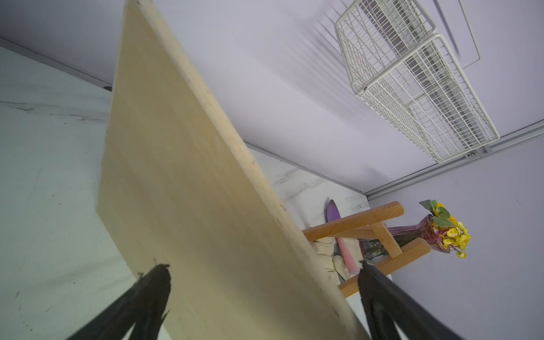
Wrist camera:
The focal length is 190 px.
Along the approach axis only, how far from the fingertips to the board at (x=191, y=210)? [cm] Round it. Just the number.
4
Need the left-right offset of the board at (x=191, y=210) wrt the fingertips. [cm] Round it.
left 5
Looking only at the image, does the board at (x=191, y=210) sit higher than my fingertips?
yes
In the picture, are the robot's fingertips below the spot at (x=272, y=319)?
no
